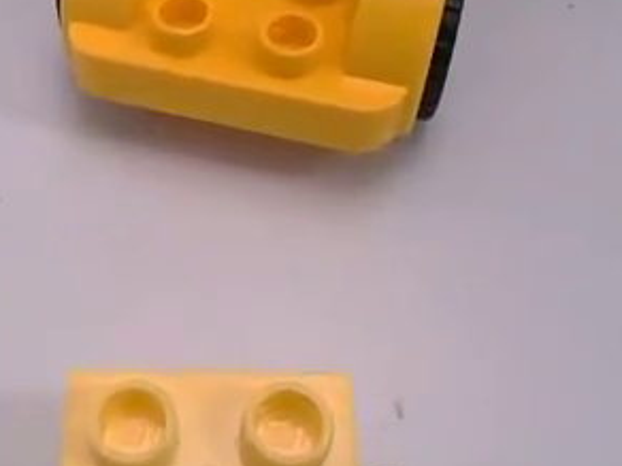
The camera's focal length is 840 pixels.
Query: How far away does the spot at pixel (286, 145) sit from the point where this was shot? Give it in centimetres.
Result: ~13.9 centimetres
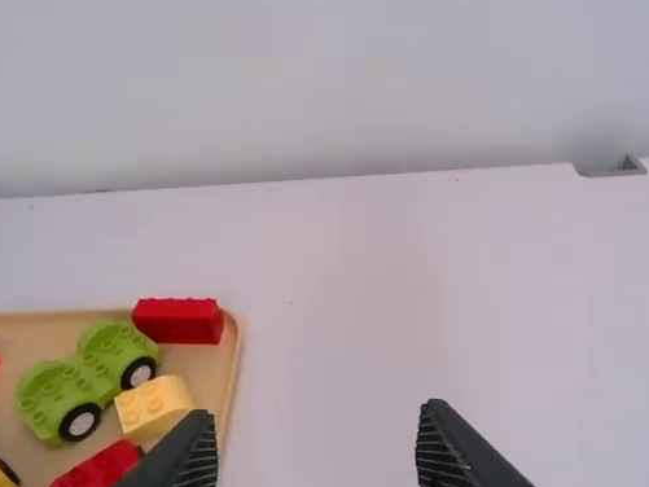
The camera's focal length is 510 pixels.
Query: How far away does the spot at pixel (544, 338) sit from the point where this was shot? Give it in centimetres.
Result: ~37.3 centimetres
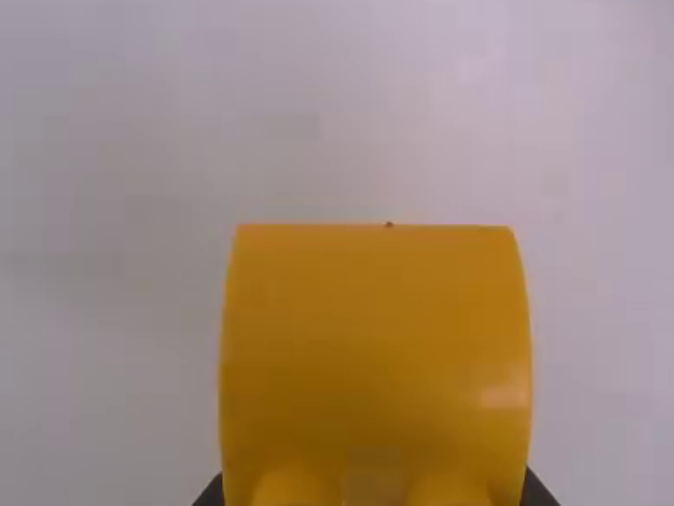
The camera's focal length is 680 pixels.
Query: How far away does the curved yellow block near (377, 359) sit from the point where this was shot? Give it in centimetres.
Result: ~6.9 centimetres
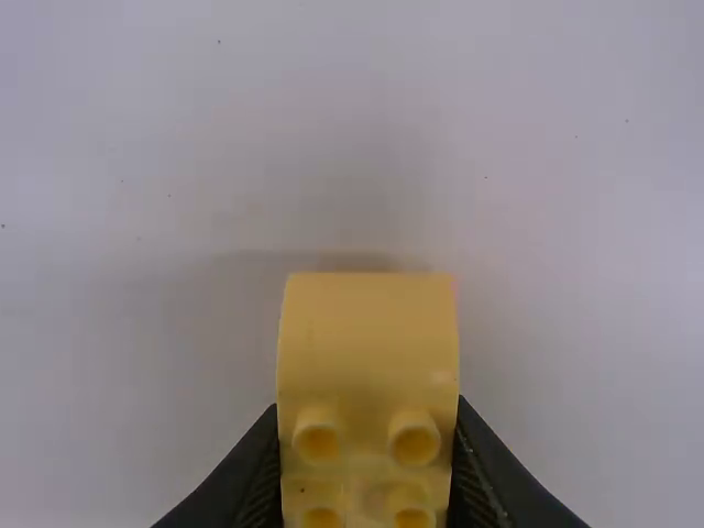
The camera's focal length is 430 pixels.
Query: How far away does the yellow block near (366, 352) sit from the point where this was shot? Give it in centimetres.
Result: ~7.4 centimetres
